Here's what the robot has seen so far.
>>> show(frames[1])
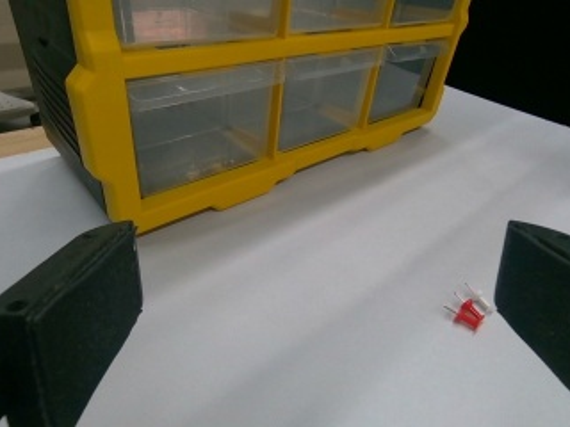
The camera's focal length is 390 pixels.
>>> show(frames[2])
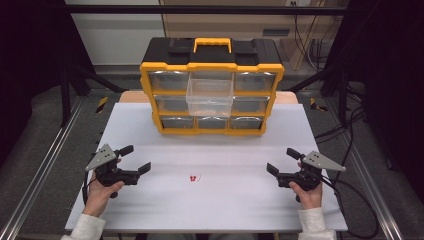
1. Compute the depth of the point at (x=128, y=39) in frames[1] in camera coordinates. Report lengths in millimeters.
Approx. 198 millimeters
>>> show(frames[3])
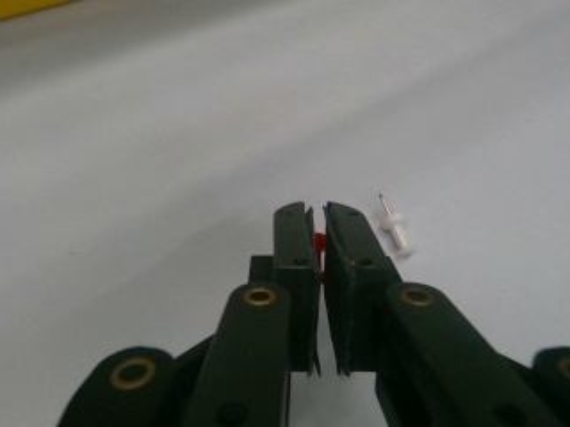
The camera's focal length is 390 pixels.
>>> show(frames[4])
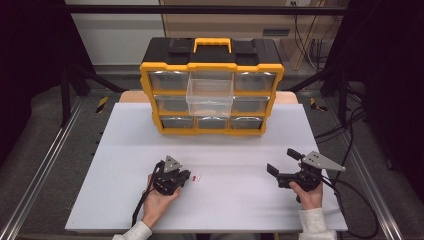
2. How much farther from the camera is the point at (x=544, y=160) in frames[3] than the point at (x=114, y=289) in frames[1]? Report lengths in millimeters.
74 millimeters
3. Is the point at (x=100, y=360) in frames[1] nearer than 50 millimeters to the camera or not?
No
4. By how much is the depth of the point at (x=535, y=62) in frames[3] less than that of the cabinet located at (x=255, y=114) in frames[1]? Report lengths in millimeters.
105 millimeters
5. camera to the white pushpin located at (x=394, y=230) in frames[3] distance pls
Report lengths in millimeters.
Approx. 129 millimeters
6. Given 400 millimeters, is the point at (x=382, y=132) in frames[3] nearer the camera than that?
Yes
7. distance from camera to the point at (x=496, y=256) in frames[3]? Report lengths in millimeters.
Approx. 129 millimeters
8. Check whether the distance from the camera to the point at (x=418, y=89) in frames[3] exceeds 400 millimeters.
No
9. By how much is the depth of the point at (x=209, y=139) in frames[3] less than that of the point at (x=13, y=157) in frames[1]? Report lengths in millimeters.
186 millimeters
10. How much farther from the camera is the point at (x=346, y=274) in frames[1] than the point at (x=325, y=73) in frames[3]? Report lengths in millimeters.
89 millimeters
